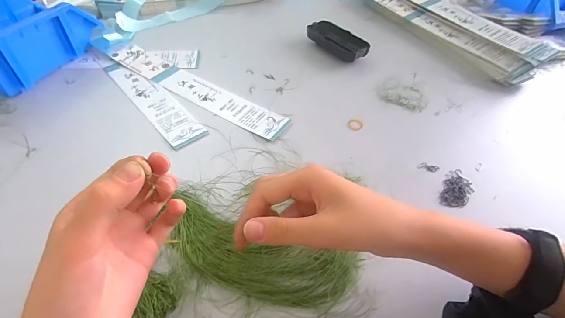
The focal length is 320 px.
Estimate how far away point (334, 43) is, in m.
0.523
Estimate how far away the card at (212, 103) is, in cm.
43.9
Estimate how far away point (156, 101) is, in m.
0.431
